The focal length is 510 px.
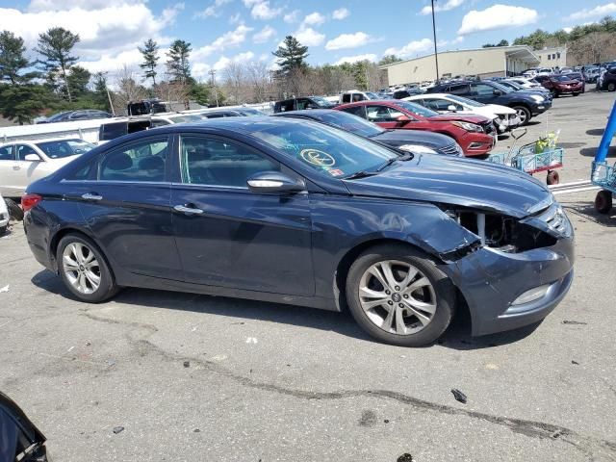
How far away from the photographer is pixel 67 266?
5027 mm

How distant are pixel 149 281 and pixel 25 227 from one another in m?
1.80

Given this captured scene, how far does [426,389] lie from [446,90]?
20936 millimetres

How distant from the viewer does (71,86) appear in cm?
7106

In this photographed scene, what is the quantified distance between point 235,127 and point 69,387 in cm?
231

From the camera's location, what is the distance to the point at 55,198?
16.3 ft

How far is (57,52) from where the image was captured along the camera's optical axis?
68250mm

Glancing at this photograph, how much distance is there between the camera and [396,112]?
1262 cm

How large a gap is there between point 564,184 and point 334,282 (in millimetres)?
6114

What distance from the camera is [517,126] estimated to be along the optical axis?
18281mm

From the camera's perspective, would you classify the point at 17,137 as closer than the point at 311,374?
No

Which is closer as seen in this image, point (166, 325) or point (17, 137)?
point (166, 325)

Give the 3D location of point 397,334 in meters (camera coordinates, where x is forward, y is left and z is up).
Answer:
(3.58, -0.63, -0.72)

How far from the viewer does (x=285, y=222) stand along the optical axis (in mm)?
3729

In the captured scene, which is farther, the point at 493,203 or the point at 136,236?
the point at 136,236

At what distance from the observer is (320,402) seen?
3.06 m

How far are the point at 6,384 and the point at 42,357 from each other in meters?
0.39

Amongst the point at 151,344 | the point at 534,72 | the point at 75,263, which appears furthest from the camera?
the point at 534,72

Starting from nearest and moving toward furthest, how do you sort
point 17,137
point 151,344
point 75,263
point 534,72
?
1. point 151,344
2. point 75,263
3. point 17,137
4. point 534,72

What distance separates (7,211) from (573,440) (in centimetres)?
954

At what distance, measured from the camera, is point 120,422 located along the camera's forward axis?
3070mm

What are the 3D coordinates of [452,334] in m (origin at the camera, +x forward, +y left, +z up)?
(3.72, -1.05, -0.75)

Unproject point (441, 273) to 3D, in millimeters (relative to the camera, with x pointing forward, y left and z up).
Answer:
(3301, -860, -276)
